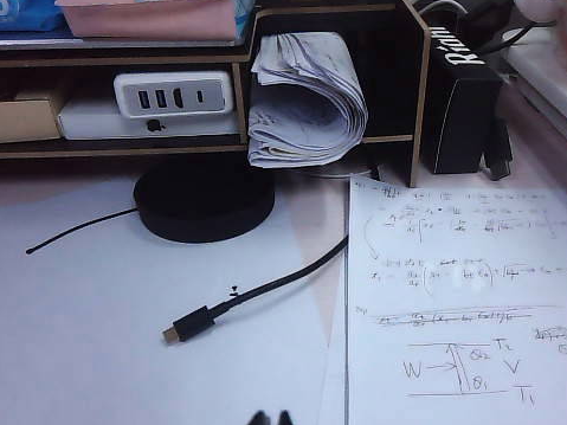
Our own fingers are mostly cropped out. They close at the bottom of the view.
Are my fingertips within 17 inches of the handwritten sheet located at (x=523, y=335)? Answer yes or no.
yes
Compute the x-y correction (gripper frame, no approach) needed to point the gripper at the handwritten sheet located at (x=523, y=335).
4.4 inches to the right / 5.0 inches down
